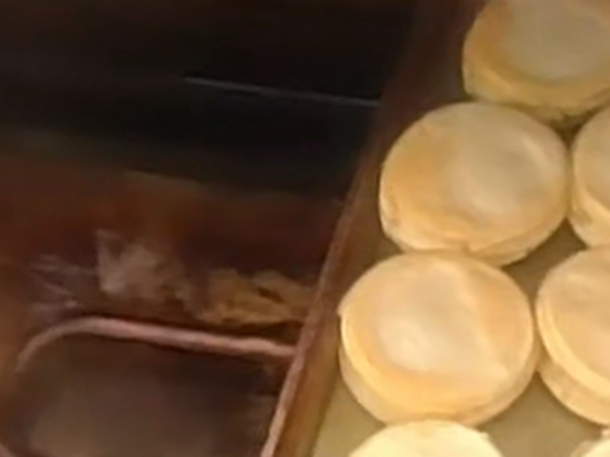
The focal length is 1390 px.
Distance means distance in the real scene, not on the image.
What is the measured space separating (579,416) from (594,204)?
4.91 inches

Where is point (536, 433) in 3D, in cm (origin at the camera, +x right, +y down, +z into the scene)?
(12.8, 11.4, 76.6)

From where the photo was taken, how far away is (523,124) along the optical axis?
0.804 metres

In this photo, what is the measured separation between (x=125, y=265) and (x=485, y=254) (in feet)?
0.730

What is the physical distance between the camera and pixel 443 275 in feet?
2.497

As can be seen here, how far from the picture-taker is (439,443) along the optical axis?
697 mm

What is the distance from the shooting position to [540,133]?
0.805 m

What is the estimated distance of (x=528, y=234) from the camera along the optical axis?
2.581 feet

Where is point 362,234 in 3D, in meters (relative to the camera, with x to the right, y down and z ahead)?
(0.033, 0.003, 0.792)

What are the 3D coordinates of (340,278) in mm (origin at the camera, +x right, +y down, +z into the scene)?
(20, 28, 777)

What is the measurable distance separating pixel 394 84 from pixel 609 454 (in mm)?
280

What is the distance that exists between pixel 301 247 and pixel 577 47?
209 mm

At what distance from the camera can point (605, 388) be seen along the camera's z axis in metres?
0.723

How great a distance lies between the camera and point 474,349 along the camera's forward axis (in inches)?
29.04

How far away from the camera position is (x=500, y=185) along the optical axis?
792 millimetres

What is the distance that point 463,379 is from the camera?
0.731 meters

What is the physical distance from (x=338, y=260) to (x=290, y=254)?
5.9cm

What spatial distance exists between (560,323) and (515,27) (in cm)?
21.3
